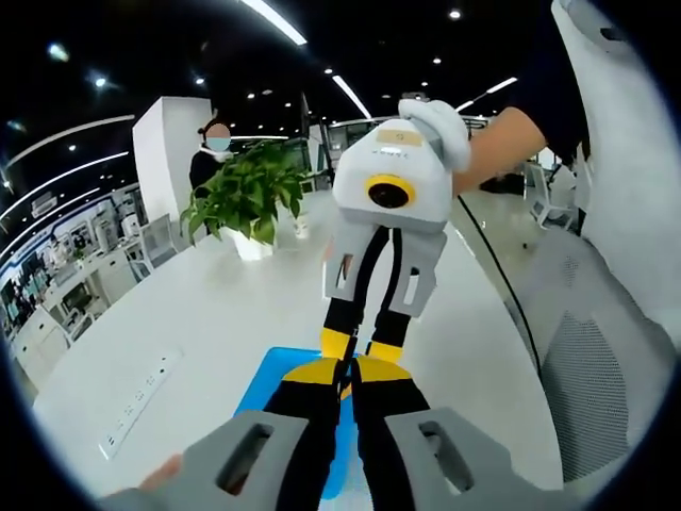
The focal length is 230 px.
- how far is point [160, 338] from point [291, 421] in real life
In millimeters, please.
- 516 mm
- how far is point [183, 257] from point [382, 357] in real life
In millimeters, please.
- 1043 mm
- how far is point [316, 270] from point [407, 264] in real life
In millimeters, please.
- 417 mm
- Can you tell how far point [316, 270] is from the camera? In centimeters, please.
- 55.2 cm
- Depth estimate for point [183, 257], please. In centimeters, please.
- 84.0 cm
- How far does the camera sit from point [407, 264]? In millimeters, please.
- 152 mm
